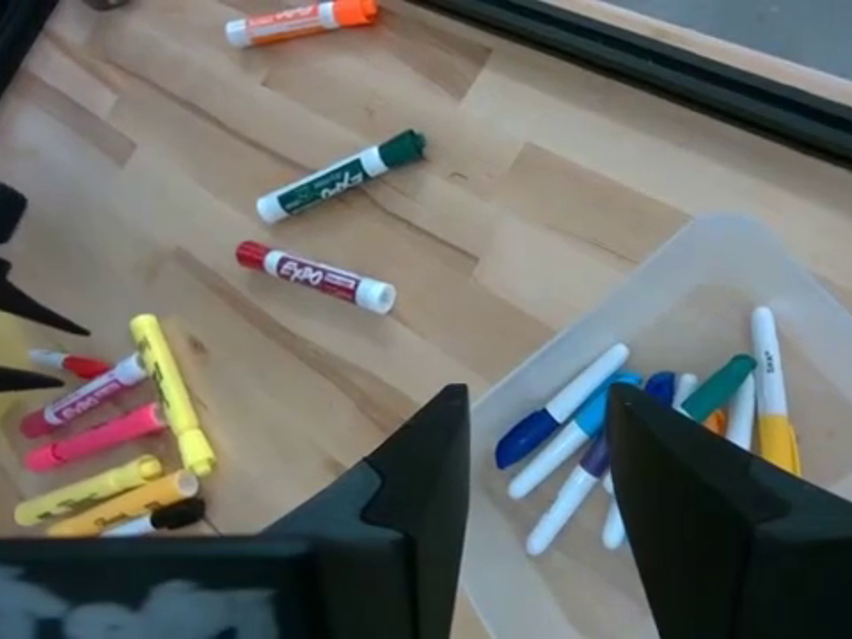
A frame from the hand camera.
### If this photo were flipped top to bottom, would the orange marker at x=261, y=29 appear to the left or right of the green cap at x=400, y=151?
Left.

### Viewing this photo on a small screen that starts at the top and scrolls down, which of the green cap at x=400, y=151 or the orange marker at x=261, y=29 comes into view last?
The green cap.

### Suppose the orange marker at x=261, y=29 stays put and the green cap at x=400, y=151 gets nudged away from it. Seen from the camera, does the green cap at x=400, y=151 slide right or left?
Right.

